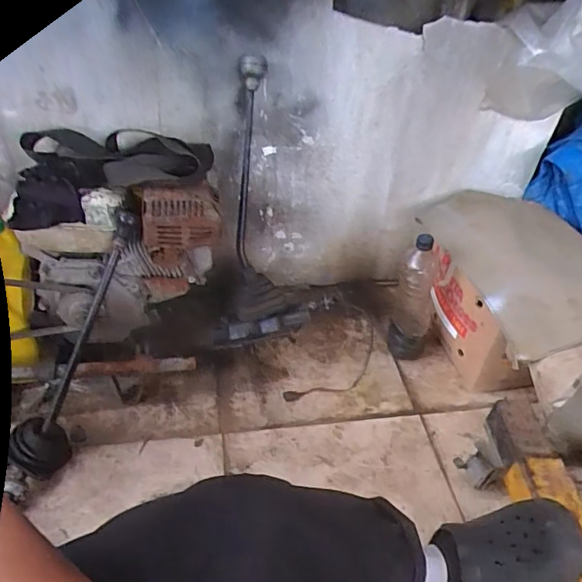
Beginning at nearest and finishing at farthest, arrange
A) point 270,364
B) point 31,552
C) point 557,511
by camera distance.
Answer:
point 31,552
point 557,511
point 270,364

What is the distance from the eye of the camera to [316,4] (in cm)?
98.9

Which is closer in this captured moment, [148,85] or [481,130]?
[148,85]

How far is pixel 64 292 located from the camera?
88.1 cm

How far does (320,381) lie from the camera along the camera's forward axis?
3.570 feet

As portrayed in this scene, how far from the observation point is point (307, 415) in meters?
1.028

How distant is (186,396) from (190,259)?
0.951ft

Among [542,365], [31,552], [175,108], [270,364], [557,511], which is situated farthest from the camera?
[270,364]

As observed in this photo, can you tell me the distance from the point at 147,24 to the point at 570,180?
2.988 ft

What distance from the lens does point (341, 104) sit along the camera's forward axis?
1024 mm

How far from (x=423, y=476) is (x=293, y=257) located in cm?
59.8

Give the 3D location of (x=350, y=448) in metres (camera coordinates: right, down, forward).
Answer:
(0.113, 0.301, 0.967)

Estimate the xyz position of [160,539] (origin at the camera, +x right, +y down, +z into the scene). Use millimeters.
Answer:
(-110, 209, 427)

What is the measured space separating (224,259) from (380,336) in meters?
0.406

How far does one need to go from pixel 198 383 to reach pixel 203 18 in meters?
0.689

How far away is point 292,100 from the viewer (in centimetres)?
100.8

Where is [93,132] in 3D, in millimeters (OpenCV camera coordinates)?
(-381, -305, 976)

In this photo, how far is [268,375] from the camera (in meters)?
1.090

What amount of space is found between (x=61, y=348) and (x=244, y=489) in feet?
2.272

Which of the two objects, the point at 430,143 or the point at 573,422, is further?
the point at 430,143

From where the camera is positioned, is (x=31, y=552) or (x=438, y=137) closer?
(x=31, y=552)

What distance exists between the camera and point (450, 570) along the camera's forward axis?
694 millimetres

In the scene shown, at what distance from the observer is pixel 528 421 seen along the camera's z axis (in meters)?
0.848
